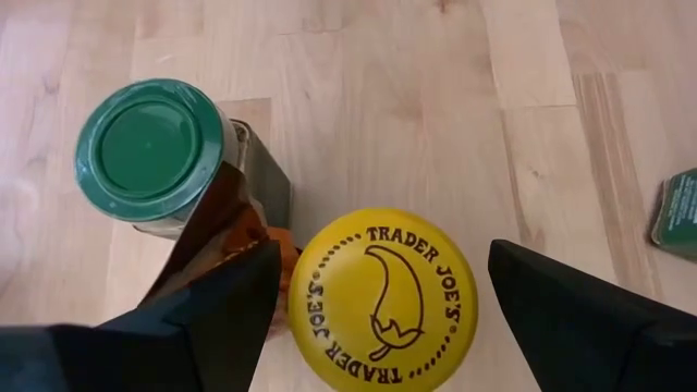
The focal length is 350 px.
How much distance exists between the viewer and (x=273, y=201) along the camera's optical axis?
16.9 centimetres

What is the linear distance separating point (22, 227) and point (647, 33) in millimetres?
403

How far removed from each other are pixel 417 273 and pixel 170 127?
0.263ft

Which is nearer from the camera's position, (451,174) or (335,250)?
(335,250)

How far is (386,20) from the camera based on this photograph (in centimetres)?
23.2

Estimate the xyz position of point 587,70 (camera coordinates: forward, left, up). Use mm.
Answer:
(217, -147, 81)

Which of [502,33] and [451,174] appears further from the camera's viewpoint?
[502,33]

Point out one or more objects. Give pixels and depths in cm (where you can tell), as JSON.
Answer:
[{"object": "brown-orange packet", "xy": [223, 235], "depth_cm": 10.1}, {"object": "green-lidded jar", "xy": [153, 147], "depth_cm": 10.0}, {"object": "yellow-lidded round glass jar", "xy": [380, 299]}]

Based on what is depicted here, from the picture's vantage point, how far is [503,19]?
229mm

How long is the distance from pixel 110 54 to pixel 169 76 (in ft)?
0.155

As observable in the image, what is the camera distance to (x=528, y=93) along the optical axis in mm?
215

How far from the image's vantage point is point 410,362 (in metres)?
0.082

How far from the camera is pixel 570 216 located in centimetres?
19.6

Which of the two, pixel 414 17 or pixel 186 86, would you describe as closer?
pixel 186 86

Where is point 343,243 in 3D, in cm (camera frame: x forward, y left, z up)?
(9.0, 0.2, -1.1)

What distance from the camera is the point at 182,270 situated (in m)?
0.087

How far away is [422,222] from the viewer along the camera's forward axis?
92 millimetres

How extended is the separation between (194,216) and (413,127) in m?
0.151
